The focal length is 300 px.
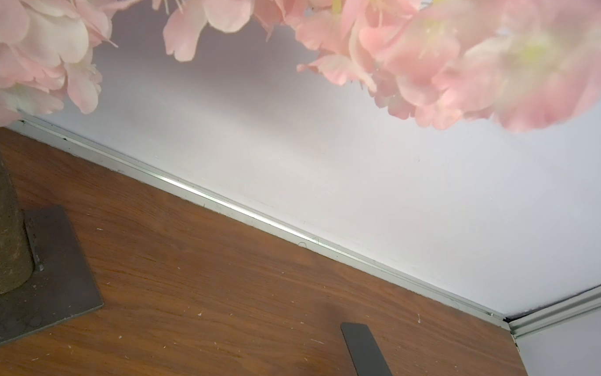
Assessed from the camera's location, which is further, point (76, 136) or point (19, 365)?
point (76, 136)

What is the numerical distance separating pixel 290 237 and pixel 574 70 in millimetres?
444

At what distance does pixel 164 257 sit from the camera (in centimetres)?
37.2

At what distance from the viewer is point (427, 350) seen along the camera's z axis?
1.618 ft

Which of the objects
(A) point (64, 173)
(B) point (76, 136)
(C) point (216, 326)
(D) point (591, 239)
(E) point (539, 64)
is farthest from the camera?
(D) point (591, 239)

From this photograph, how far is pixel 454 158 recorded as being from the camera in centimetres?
43.5

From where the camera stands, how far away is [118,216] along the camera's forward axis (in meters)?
0.378

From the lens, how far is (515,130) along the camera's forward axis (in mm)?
99

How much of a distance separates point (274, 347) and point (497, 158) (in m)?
0.386

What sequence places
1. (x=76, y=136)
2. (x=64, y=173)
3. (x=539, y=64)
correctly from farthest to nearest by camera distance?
(x=76, y=136), (x=64, y=173), (x=539, y=64)

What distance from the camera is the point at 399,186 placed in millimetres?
470

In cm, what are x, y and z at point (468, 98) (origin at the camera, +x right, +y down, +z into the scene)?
(5.3, -2.6, 10.3)

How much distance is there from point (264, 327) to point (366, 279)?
0.228 m

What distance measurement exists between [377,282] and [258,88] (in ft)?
1.230

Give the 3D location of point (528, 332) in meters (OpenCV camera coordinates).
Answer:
(0.497, 0.298, 0.650)

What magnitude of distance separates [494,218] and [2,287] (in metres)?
0.646

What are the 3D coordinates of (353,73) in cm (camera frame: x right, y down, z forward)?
(1.8, -3.6, 10.9)

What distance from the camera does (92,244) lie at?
338mm

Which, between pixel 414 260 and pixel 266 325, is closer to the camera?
pixel 266 325

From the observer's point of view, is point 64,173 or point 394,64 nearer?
point 394,64

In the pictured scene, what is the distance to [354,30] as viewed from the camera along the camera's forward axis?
10.7 centimetres

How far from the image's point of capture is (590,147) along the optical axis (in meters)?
0.417

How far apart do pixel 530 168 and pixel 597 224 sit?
18.1cm
